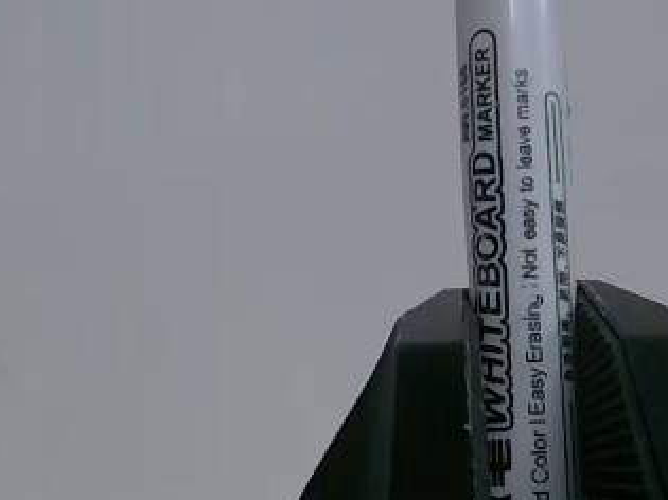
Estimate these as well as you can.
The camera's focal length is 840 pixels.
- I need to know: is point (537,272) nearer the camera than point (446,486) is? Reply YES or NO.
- NO
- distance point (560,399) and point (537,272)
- 1.4 cm
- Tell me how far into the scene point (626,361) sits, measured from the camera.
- 7.0 cm
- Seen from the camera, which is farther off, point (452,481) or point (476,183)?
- point (476,183)
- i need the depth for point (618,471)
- 6.8 cm
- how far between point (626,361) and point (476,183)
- 2.9 cm
